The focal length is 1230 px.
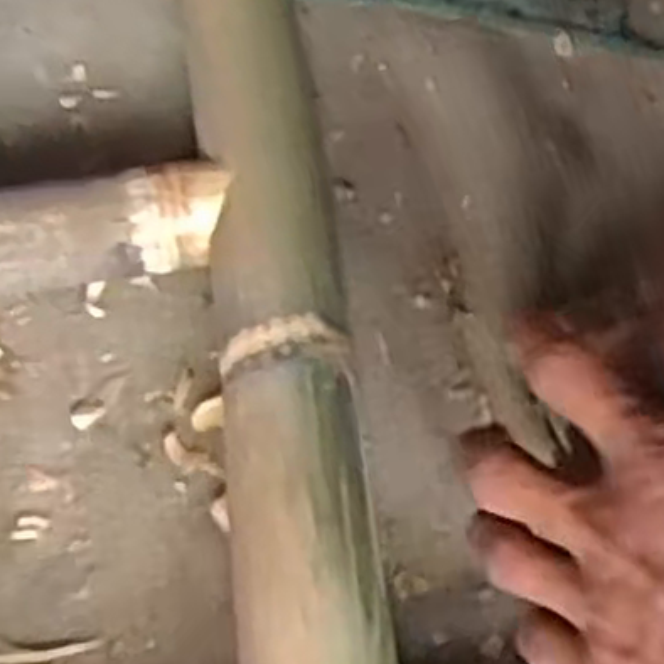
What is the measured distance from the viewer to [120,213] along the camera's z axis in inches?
22.49

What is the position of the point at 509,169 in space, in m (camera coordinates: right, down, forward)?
(0.091, -0.083, 0.622)

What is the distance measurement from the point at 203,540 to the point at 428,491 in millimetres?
100

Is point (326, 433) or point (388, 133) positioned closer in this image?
point (326, 433)

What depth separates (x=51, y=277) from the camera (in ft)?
1.91

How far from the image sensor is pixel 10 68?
27.30 inches

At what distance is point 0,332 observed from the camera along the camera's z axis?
60.9 cm

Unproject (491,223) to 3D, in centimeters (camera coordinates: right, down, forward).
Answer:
(7.9, -5.4, 60.5)

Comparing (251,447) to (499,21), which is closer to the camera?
(251,447)

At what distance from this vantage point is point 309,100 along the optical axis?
0.65m

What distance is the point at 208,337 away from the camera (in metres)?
0.60

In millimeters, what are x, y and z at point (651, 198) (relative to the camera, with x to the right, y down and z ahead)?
(164, -69, 619)

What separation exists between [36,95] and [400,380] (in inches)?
10.52

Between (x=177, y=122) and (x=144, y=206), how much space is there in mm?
128

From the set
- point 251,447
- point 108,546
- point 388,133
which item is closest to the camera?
point 251,447

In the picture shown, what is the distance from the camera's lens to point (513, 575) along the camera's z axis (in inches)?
14.99

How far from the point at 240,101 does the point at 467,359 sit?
185 millimetres

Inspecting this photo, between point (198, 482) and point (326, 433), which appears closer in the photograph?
point (326, 433)

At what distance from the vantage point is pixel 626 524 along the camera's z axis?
34.6 cm

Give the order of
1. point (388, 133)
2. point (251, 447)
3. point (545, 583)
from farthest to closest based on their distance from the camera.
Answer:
point (388, 133)
point (251, 447)
point (545, 583)

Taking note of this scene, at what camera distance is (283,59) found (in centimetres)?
66.1

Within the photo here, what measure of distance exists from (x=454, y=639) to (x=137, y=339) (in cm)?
21.0

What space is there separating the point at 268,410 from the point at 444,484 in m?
0.09
